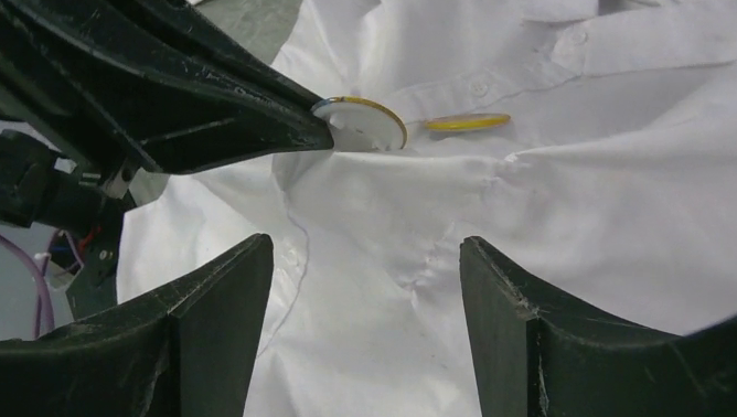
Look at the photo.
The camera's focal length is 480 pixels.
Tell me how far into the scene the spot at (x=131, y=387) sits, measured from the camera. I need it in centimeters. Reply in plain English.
Measured from the camera, the spot at (x=131, y=387) is 7.0 cm away.
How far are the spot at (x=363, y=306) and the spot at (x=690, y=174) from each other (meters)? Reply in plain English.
The spot at (x=690, y=174) lies at a distance from the spot at (x=363, y=306) of about 0.217 m.
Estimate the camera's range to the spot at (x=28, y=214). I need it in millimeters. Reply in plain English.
The estimated depth of the spot at (x=28, y=214) from the camera is 489 mm.
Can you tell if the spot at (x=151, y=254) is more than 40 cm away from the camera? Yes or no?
yes
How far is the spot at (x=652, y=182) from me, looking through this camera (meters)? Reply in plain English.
The spot at (x=652, y=182) is at a depth of 0.259 m.
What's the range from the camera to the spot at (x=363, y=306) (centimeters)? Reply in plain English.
The z-distance from the camera to the spot at (x=363, y=306) is 34.0 cm.
